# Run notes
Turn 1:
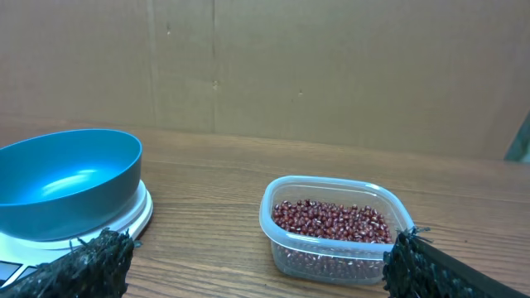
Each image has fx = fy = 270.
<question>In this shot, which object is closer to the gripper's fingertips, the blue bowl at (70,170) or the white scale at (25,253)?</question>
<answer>The white scale.</answer>
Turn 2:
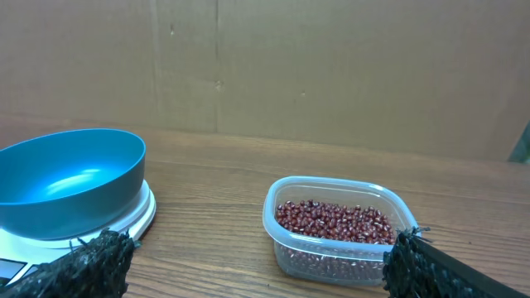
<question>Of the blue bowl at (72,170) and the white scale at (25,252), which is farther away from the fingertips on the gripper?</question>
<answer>The blue bowl.</answer>
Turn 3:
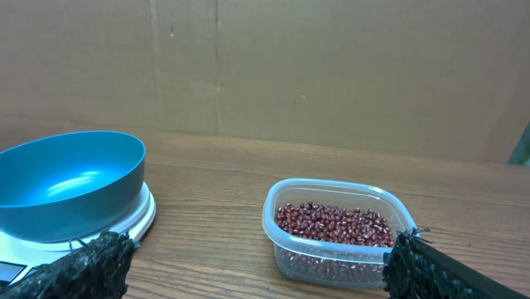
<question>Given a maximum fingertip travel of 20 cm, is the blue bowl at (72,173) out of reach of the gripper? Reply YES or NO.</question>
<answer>YES.</answer>
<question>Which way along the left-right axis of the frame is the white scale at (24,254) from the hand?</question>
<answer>Left.</answer>
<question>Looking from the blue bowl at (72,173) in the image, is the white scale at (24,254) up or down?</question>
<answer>Down.</answer>
